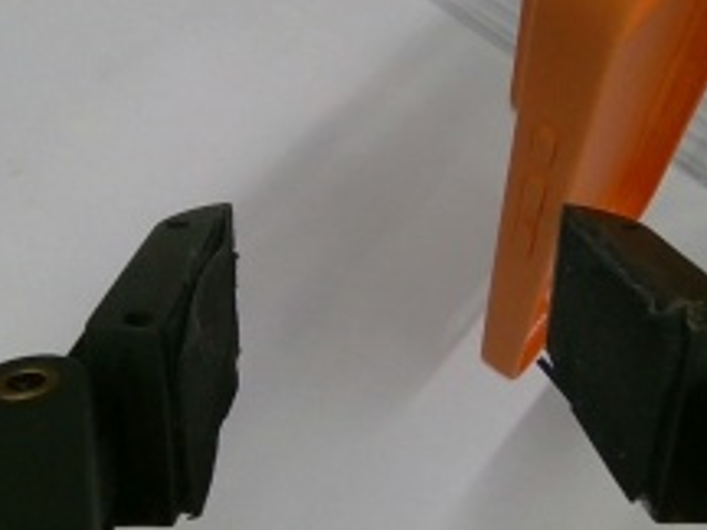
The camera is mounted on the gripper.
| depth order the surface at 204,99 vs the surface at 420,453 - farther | the surface at 204,99 |
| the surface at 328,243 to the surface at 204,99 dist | 8 cm |
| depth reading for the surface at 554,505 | 24 cm |
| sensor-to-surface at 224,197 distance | 28 cm |
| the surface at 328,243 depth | 28 cm |
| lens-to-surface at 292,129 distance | 30 cm |
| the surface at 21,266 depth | 26 cm |
